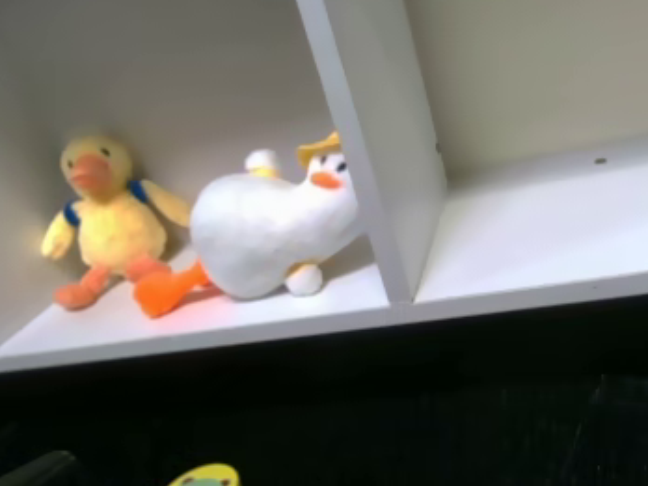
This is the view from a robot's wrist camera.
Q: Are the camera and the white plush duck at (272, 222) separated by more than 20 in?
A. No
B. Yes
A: A
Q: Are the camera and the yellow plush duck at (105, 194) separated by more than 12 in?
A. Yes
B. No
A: A
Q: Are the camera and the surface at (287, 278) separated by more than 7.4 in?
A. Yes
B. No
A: A
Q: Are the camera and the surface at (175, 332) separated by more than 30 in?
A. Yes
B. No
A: B
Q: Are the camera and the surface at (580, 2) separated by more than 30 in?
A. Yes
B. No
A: B
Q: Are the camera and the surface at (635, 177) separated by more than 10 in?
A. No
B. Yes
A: B
